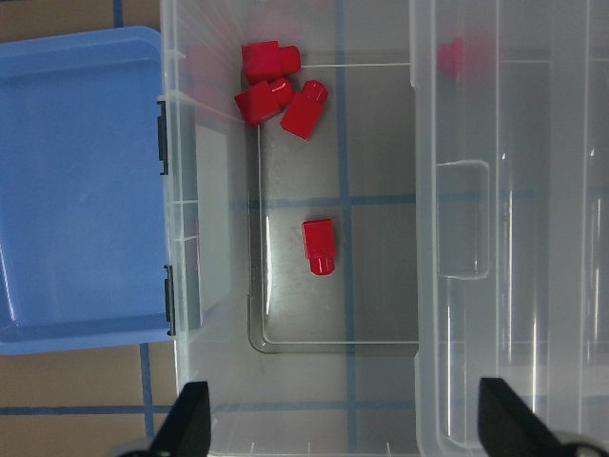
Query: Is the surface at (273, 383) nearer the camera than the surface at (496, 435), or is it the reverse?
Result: The surface at (496, 435)
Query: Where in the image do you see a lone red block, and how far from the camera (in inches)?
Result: (320, 245), 17.8 inches
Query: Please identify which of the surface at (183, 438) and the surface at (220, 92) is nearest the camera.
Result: The surface at (183, 438)
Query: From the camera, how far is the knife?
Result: I don't see the knife anywhere in the frame.
